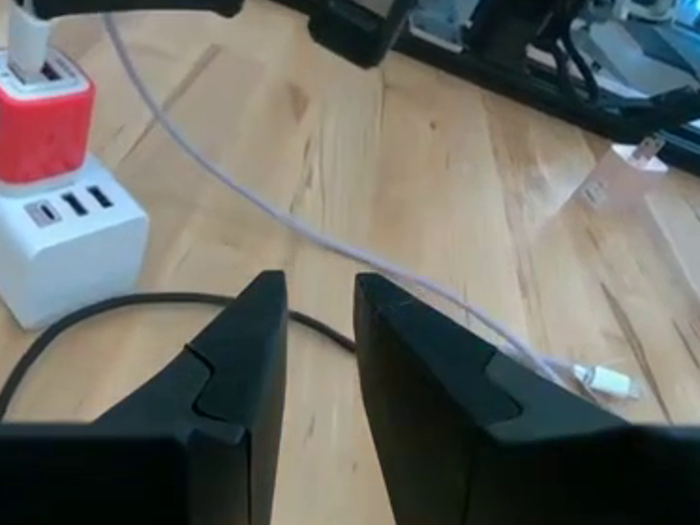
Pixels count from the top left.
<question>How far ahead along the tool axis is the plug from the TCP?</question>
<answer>Around 94 millimetres forward.</answer>
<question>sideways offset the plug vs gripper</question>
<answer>Close to 83 millimetres to the left.</answer>
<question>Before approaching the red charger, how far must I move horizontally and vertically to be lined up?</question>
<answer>Go 85 millimetres to the left and 13 millimetres up.</answer>
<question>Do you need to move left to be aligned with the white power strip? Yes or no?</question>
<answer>yes</answer>
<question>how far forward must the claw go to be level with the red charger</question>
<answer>90 millimetres more.</answer>
